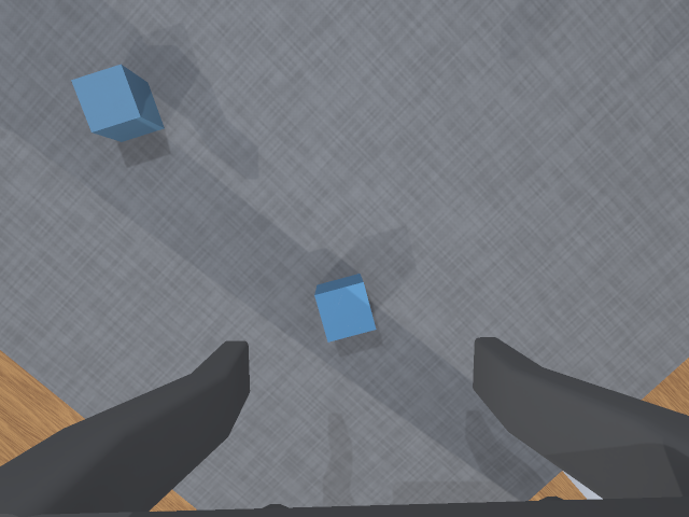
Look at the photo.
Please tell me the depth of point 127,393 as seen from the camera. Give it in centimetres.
Depth: 26.7 cm.
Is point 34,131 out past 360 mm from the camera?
no
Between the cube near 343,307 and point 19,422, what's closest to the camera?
The cube near 343,307 is nearer the lens.
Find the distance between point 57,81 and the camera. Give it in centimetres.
Around 23.8 cm.
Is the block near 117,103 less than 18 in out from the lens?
yes
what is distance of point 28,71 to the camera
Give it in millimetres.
Close to 237 mm.
